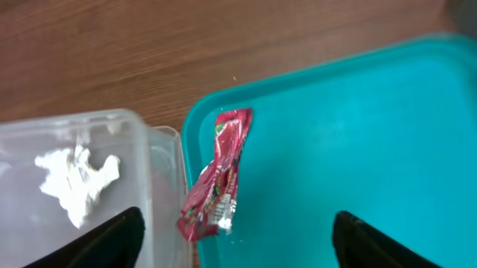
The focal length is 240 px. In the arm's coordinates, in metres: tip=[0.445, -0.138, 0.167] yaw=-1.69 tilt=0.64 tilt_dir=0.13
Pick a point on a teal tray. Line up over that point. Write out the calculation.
Teal tray: pixel (360, 148)
Where the gripper would land: (266, 191)
Gap right in the image ≈ 0.095 m
Gap up in the image ≈ 0.045 m
Image right, in the arm's axes = (cos(yaw), sin(yaw)) = (cos(-1.69), sin(-1.69)) = (-0.119, -0.993)
Image up, in the arm's axes = (-sin(yaw), cos(yaw)) = (0.993, -0.119)
Move = gap right * image right + gap up * image up = 0.095 * (-0.119, -0.993) + 0.045 * (0.993, -0.119) = (0.033, -0.100) m
Target = tip + move = (0.445, -0.138) + (0.033, -0.100) = (0.478, -0.238) m
Length of the move = sqrt(0.033^2 + (-0.100)^2) = 0.105 m
Lined up already (within 0.02 m)? 0.105 >= 0.02, so no
